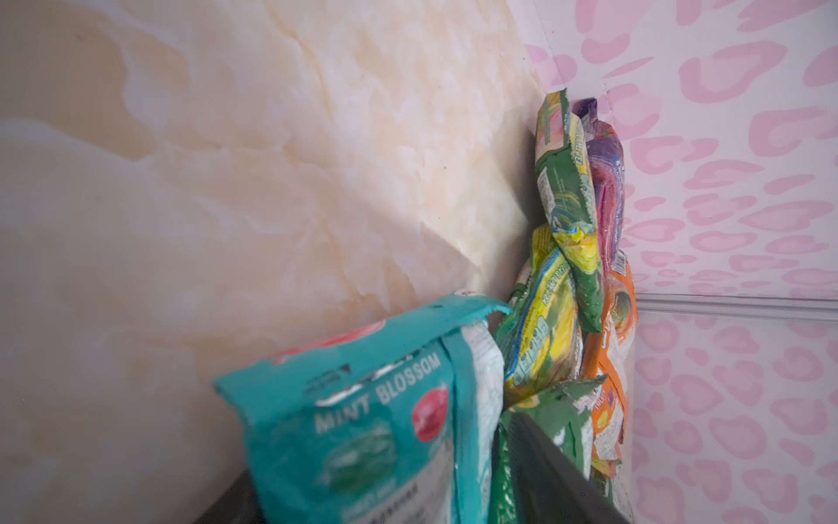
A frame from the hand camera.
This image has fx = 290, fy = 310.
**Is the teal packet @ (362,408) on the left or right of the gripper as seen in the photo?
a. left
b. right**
a

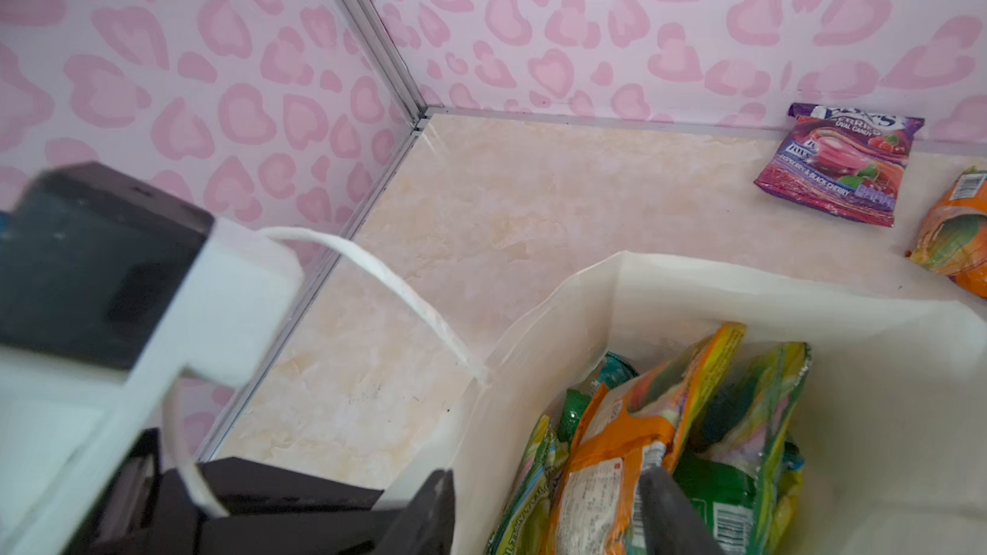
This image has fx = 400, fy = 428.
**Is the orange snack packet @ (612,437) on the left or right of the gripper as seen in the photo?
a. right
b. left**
a

